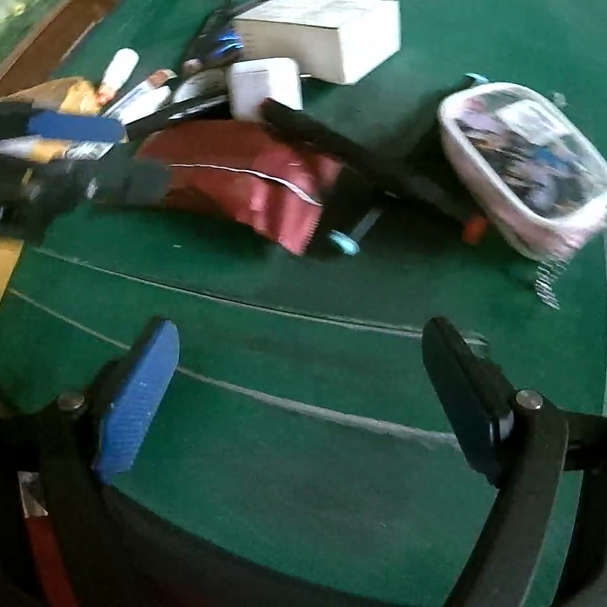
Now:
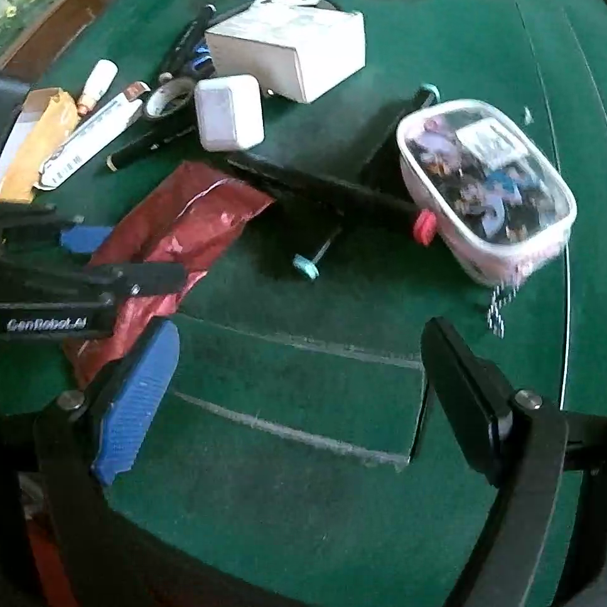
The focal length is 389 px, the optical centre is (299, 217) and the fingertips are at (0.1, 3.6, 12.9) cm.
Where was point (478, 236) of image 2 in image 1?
[529, 208]
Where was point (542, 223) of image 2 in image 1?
[587, 197]
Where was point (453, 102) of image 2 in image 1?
[491, 84]
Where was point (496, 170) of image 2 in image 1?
[540, 147]
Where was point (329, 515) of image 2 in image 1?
[382, 501]
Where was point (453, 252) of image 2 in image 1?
[500, 227]
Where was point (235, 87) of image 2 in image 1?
[272, 69]
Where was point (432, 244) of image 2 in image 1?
[478, 221]
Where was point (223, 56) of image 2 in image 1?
[257, 40]
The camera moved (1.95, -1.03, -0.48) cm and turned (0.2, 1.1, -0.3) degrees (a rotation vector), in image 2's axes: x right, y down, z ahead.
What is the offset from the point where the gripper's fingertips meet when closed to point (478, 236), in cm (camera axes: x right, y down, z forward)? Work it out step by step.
Same point in image 1: (529, 208)
Lens distortion: too large to triangulate
Depth ≈ 15.2 cm
Right of the camera ≈ 7.6 cm
Down from the camera ≈ 0.8 cm
From the fingertips = (right, down, depth) - fingertips = (7.6, 0.8, 15.2) - (0.1, 3.6, 12.9) = (7.5, -2.8, 2.3) cm
If I closed now, would that point be between the fingertips? no
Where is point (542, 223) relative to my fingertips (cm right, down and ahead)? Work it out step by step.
Same point in image 1: (587, 197)
Lens distortion: too large to triangulate
Depth ≈ 14.6 cm
Right of the camera ≈ 10.6 cm
Down from the camera ≈ 0.3 cm
From the fingertips = (right, down, depth) - fingertips = (10.6, 0.3, 14.6) - (0.1, 3.6, 12.9) = (10.5, -3.3, 1.7) cm
If I closed now, would that point be between the fingertips? no
